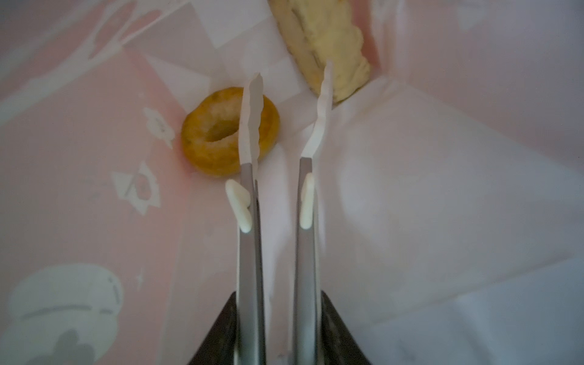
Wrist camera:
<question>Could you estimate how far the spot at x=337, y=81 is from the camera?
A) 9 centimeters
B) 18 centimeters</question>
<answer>B</answer>
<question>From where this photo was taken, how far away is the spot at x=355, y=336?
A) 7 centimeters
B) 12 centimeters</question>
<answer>B</answer>
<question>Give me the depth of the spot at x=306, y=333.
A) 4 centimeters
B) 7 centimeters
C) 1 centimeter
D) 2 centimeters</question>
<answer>B</answer>
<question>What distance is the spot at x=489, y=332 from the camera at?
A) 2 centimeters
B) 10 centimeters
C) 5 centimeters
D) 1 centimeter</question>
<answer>B</answer>
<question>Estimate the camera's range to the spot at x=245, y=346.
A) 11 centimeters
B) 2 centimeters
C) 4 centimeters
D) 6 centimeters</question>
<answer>D</answer>
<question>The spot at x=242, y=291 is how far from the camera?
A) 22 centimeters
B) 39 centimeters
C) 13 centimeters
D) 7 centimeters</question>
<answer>D</answer>
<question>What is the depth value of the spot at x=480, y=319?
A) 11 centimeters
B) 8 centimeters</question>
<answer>A</answer>
